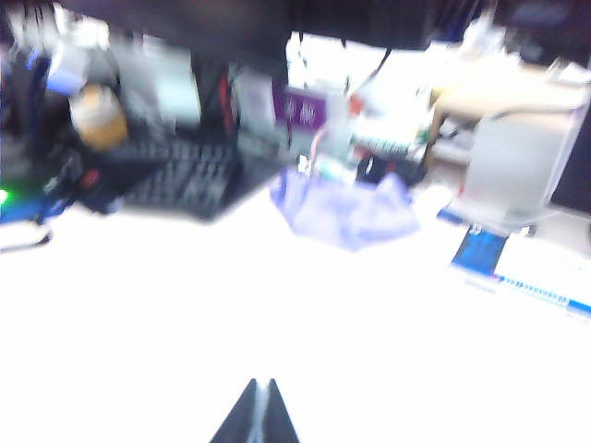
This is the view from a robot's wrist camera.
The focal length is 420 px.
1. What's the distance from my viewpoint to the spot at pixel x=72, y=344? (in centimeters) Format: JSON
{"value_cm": 52.5}
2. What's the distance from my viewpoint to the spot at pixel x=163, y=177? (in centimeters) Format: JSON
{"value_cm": 71.1}
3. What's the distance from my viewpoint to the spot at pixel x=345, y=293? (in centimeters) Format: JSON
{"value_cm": 55.3}
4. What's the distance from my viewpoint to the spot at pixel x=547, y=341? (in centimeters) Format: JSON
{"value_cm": 48.3}
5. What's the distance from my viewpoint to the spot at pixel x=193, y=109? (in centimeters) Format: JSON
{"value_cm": 87.9}
